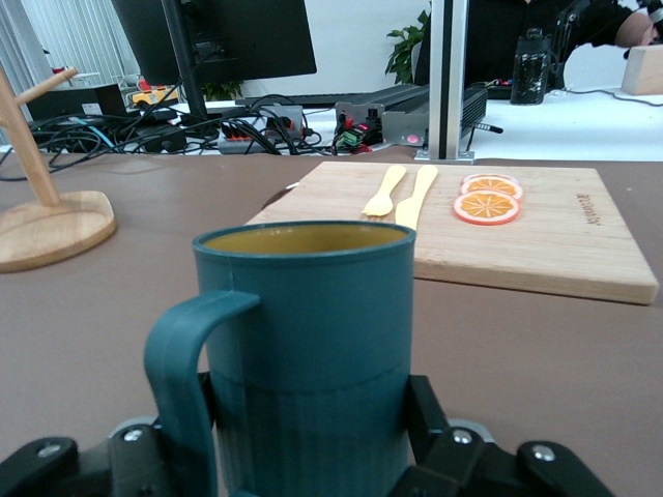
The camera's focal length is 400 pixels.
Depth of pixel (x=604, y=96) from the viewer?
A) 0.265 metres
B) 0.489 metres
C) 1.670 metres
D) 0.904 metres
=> D)
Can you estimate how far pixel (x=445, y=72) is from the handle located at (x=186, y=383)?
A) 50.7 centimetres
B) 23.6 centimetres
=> A)
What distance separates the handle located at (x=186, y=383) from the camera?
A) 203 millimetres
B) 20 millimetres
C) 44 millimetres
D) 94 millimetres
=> D)
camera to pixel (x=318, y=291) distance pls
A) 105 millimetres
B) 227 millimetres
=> A)
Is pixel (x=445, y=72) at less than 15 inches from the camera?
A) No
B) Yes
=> A)
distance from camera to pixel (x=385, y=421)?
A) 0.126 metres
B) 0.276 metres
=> A)
